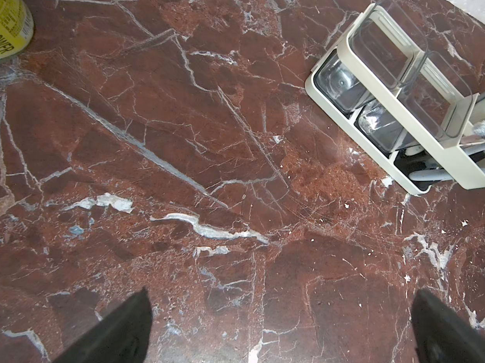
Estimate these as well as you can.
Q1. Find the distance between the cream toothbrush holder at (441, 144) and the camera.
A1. I'd say 11.2 in.

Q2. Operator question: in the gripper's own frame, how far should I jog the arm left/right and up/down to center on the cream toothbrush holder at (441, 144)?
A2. To center the cream toothbrush holder at (441, 144) on the tool axis, the gripper moves 6.9 in right and 1.1 in down.

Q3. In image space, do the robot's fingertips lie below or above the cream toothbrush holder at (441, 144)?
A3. The robot's fingertips appear below the cream toothbrush holder at (441, 144) in the image.

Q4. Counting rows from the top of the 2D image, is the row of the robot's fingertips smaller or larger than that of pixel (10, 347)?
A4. The row number is smaller for the robot's fingertips.

